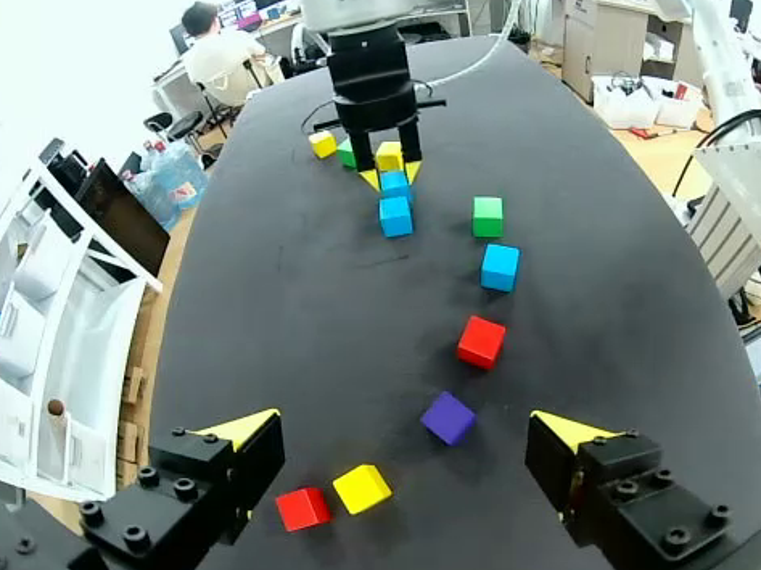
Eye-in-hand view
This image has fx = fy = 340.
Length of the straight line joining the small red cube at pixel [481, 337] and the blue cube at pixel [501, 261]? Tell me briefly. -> It comes to 0.076 m.
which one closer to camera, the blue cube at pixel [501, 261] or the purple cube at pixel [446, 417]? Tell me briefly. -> Pretty sure it's the purple cube.
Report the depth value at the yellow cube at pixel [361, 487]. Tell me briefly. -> Approximately 0.219 m.
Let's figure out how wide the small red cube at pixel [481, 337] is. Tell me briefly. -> I'd estimate 0.032 m.
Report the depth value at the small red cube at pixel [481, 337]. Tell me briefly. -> I'd estimate 0.264 m.
